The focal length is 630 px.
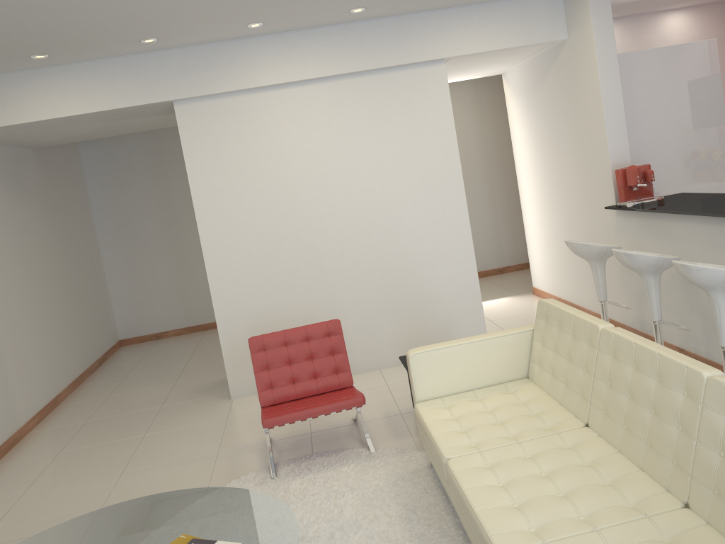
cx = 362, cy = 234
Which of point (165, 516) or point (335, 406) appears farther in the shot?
point (335, 406)

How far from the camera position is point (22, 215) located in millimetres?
6582

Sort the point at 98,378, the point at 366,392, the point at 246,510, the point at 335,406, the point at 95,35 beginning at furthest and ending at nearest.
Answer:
1. the point at 98,378
2. the point at 366,392
3. the point at 95,35
4. the point at 335,406
5. the point at 246,510

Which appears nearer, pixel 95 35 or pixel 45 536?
pixel 45 536

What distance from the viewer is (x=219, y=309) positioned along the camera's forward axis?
5.74m

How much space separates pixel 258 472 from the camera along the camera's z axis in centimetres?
419

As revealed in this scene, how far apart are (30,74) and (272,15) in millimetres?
2180

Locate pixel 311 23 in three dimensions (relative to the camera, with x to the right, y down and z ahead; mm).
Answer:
(-442, -1819, 5400)

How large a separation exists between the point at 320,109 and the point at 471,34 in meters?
1.54

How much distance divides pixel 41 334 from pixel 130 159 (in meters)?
3.15

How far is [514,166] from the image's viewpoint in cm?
949

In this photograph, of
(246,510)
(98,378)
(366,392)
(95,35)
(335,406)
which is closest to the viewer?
(246,510)

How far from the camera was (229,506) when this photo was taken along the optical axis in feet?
9.75

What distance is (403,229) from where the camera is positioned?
5.87 m

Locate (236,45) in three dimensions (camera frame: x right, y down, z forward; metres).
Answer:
(-1.10, -1.66, 5.49)

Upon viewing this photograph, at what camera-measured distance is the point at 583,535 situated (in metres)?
2.25

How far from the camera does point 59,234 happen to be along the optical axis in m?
7.50

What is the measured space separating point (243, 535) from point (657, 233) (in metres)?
3.84

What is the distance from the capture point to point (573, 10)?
5.62 meters

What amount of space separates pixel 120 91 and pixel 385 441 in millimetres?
3656

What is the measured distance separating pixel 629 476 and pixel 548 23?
4410 mm

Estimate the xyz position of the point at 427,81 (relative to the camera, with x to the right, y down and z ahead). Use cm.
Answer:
(61, -142, 579)

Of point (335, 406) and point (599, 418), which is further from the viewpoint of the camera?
point (335, 406)
